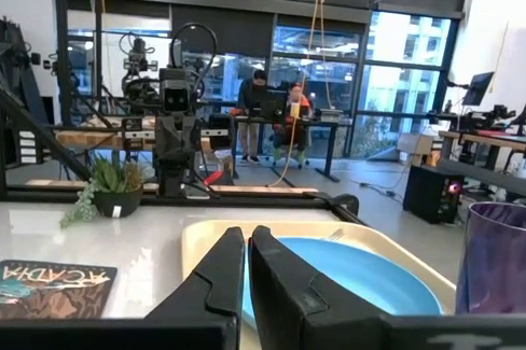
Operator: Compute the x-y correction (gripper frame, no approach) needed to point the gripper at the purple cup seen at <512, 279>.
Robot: right: 24.0 cm, then down: 12.2 cm
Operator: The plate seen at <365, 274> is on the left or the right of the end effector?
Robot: right
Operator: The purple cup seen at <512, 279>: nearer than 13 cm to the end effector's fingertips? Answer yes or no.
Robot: no
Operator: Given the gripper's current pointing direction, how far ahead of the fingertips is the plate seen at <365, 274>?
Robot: 32.2 cm
